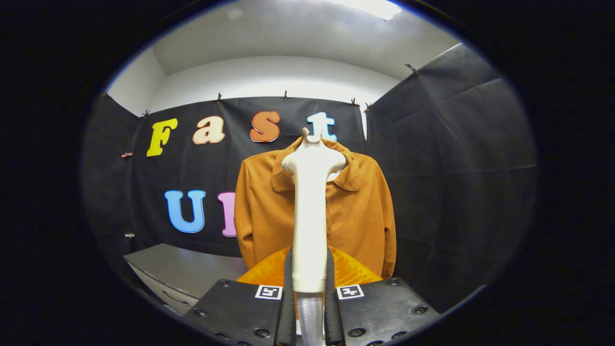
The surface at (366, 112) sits 122.5cm from the camera.
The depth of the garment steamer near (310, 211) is 13.5cm.
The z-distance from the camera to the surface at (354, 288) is 6.1cm.
